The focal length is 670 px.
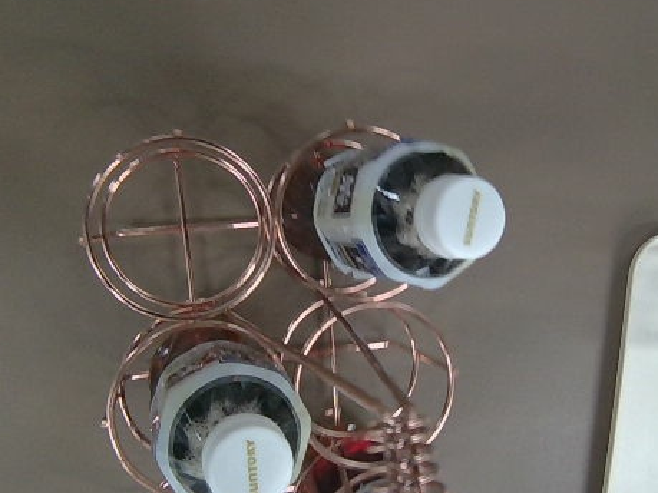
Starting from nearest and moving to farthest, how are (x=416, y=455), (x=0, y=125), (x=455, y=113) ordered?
(x=416, y=455), (x=0, y=125), (x=455, y=113)

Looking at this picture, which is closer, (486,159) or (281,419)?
(281,419)

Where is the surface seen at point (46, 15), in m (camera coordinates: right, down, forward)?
(-0.171, -0.141, 0.427)

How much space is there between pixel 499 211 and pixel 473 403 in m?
0.26

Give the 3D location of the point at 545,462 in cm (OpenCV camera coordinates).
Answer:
(16.5, 16.5, 49.2)

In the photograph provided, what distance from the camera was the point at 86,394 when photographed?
44.2 centimetres

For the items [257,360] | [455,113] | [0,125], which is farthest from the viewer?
[455,113]

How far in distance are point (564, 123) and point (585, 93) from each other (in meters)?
0.03

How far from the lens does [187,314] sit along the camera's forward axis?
43.6cm

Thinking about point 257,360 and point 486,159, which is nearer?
point 257,360

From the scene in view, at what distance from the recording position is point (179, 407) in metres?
0.27

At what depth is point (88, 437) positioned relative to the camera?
0.44 meters

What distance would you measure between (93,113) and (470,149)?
0.821ft

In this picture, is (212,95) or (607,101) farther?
(607,101)

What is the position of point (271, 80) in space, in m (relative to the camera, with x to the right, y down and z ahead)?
(-0.037, -0.109, 0.449)

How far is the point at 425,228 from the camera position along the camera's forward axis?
0.837 ft

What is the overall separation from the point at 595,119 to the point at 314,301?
0.806 feet

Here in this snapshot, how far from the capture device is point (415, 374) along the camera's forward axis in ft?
1.54

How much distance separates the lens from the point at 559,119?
480 mm

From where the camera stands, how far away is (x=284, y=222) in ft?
1.39

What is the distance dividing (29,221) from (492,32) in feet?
1.09

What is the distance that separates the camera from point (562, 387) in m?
0.49

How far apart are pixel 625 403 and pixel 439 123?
0.26m
